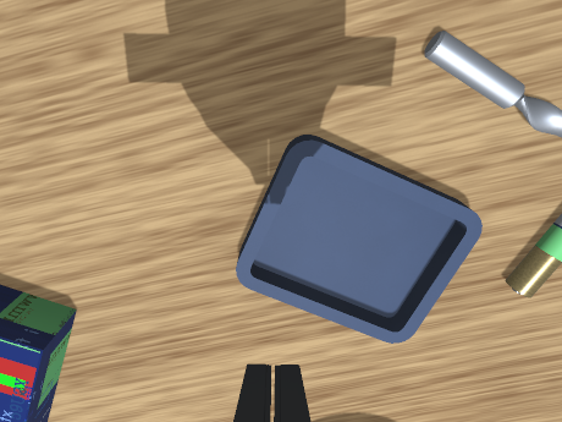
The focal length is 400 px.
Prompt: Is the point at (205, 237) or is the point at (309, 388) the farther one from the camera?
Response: The point at (309, 388)

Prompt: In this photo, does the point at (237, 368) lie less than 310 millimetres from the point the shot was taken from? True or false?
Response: True

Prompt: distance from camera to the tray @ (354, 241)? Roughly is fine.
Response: 211 millimetres

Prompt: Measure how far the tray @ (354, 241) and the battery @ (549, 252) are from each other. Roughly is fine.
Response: 95 millimetres

